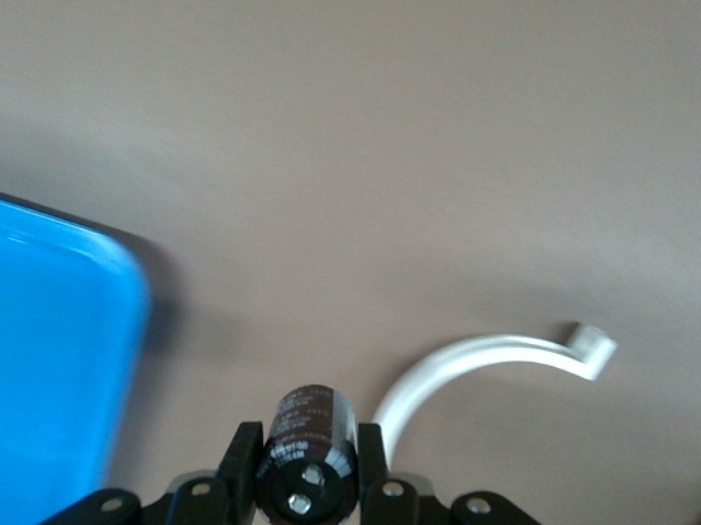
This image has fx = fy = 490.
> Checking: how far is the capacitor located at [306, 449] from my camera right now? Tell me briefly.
Somewhere near 0.127 meters.
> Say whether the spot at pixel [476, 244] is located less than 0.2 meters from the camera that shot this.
No
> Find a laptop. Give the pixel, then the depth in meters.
There isn't a laptop in this view.
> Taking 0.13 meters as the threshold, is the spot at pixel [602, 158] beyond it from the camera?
Yes
